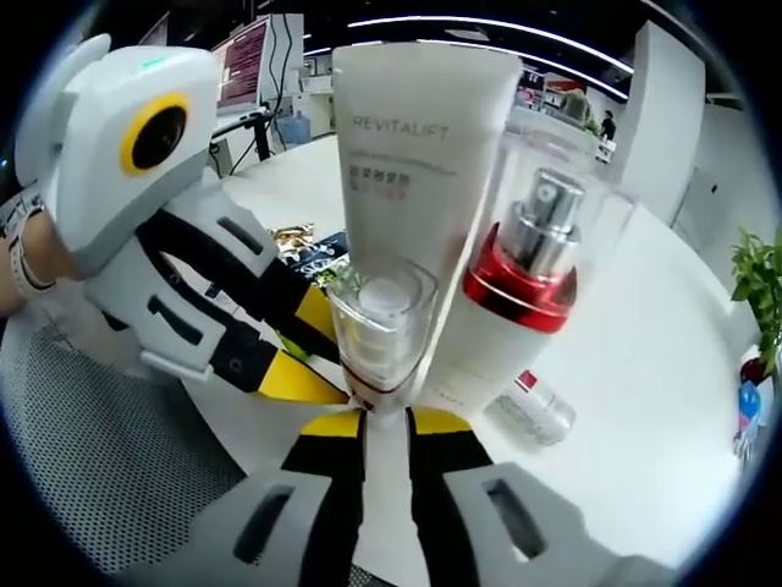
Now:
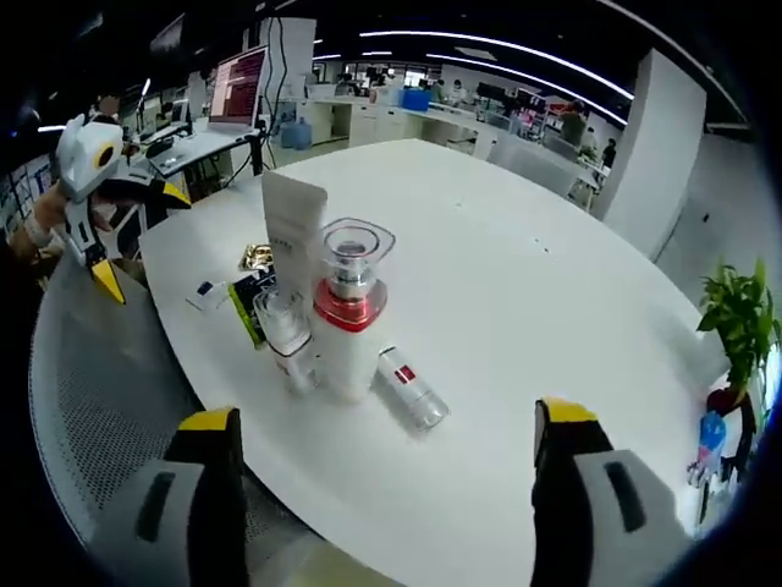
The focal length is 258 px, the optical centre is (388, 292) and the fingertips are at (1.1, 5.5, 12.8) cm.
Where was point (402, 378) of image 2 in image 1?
[522, 386]
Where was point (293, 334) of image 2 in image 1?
[407, 352]
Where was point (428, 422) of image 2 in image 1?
[557, 436]
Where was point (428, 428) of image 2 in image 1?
[553, 443]
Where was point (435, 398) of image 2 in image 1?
[563, 405]
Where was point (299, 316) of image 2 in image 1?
[426, 316]
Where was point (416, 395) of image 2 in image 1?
[541, 405]
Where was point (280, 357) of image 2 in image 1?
[364, 388]
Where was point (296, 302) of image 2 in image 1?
[426, 289]
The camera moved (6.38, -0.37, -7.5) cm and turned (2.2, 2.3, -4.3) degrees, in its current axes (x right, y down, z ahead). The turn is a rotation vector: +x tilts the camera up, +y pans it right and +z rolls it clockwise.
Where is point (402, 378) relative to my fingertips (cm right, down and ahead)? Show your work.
Match in image 1: (522, 386)
Lens distortion: too large to triangulate
Depth ≈ 21.8 cm
Right of the camera ≈ 1.3 cm
Down from the camera ≈ 7.5 cm
From the fingertips = (right, down, depth) - fingertips = (1.3, 7.5, 21.8) - (1.1, 5.5, 12.8) = (0.2, 2.0, 9.0) cm
Would closing now pinch that exact spot? no
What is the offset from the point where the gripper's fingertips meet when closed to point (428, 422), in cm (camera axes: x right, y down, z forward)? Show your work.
Match in image 1: (557, 436)
Lens distortion: too large to triangulate
Depth ≈ 19.7 cm
Right of the camera ≈ 3.4 cm
Down from the camera ≈ 11.0 cm
From the fingertips = (right, down, depth) - fingertips = (3.4, 11.0, 19.7) - (1.1, 5.5, 12.8) = (2.3, 5.5, 6.9) cm
Would closing now pinch that exact spot? no
